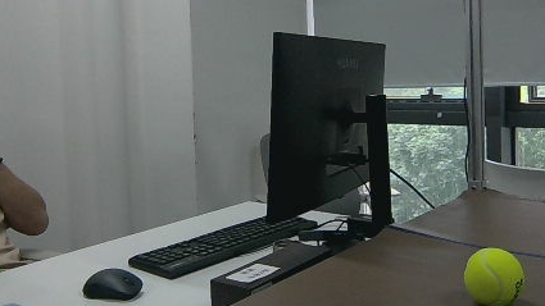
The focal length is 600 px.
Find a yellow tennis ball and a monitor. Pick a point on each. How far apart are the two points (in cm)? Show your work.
Yellow tennis ball: at (493, 274), depth ≈ 68.0 cm
Monitor: at (327, 105), depth ≈ 111.6 cm
Difference across the image ≈ 25.8 cm
Depth difference = 111.6 − 68.0 = 43.6 cm
Straight-line distance = √(difference across the image² + depth difference²) = √(25.8² + 43.6²) = 50.7 cm
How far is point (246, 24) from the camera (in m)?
2.593
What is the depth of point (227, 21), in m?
2.490
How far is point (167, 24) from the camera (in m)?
2.362
